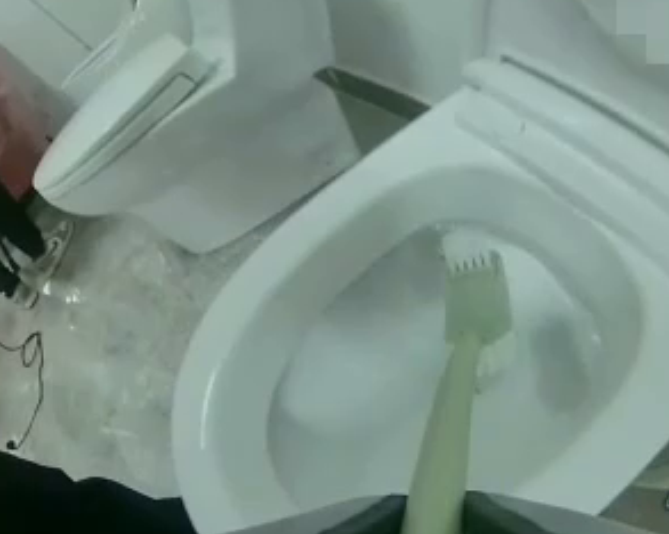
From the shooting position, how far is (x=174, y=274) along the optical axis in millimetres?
1083

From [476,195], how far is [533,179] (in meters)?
0.064

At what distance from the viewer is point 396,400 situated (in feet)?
1.375

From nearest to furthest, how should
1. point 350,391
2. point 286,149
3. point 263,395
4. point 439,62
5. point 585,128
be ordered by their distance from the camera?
point 585,128
point 263,395
point 350,391
point 439,62
point 286,149

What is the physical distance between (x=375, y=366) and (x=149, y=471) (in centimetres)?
85.4

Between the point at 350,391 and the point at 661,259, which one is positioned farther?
the point at 350,391

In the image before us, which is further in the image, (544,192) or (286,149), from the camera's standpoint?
(286,149)

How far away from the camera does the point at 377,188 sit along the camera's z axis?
1.091 ft

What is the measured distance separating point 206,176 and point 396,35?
536mm

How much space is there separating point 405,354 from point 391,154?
9.80 inches

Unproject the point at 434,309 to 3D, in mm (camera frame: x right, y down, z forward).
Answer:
(130, 54, 437)

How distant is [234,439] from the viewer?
293mm

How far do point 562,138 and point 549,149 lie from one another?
0.017 meters

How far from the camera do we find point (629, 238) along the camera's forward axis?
21.2 centimetres

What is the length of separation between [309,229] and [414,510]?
0.900ft

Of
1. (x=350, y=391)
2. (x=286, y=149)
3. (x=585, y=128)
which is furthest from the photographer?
(x=286, y=149)

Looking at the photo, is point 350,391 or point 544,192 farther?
point 350,391

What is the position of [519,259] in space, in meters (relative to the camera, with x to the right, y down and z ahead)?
(0.216, -0.015, 0.371)

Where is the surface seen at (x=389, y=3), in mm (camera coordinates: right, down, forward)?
(84, -592, 696)

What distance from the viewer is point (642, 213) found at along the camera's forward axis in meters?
0.207

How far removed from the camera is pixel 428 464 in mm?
98

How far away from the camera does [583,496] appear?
148 mm

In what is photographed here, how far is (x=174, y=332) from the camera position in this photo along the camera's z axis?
1002 mm
